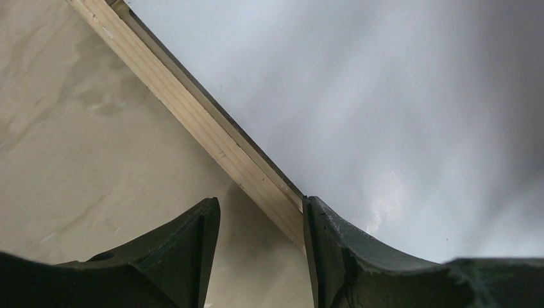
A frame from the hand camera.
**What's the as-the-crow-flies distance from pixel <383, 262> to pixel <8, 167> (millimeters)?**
202 mm.

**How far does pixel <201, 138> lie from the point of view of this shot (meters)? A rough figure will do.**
0.14 m.

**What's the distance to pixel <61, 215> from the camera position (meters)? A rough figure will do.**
0.16 m.

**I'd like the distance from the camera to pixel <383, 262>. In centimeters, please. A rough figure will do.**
6 cm.

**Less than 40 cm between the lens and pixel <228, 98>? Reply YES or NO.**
YES.

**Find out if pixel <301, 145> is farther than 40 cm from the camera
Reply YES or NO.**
NO.

